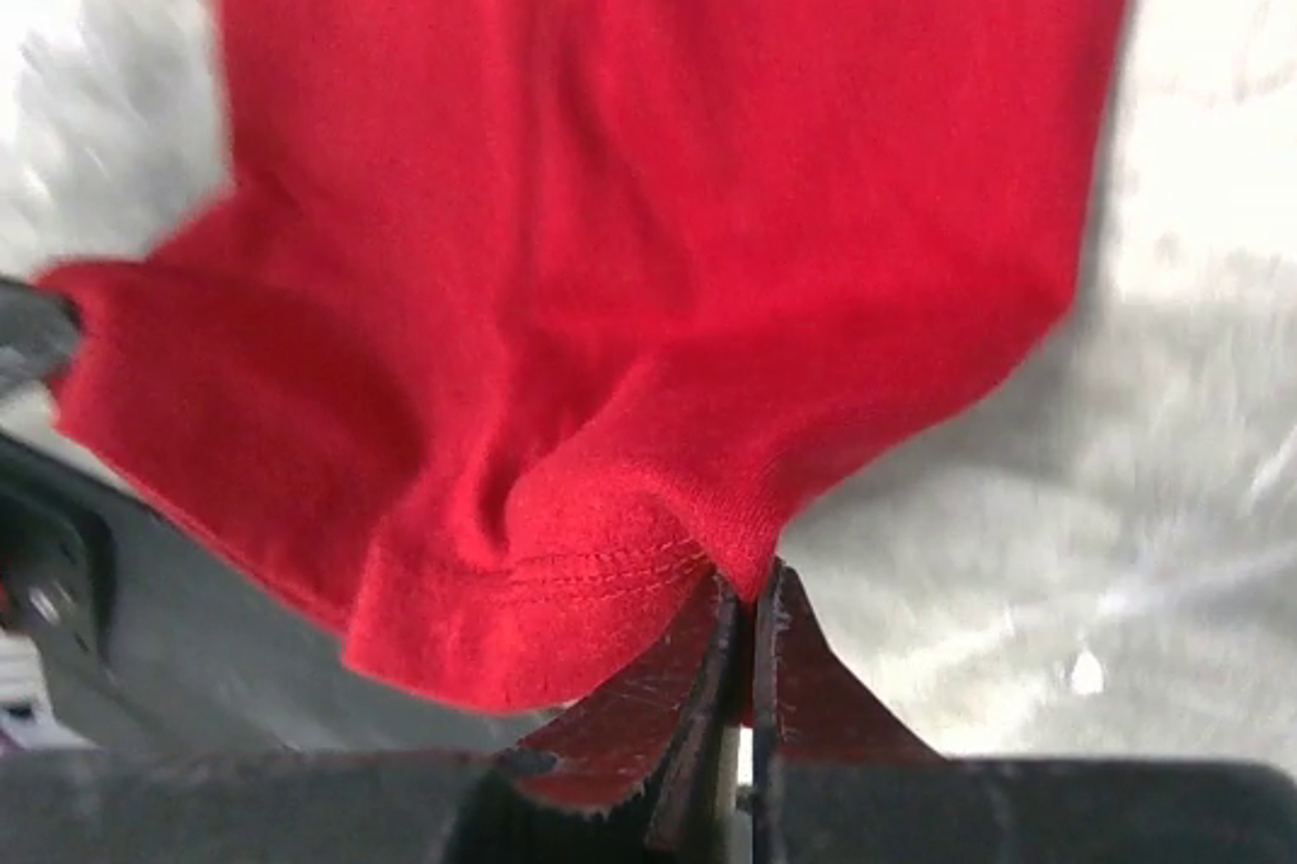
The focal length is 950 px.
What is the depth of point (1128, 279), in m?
0.18
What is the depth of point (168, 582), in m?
0.34
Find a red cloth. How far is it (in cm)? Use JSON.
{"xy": [635, 209], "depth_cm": 20.9}
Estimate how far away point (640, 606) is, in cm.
16.3
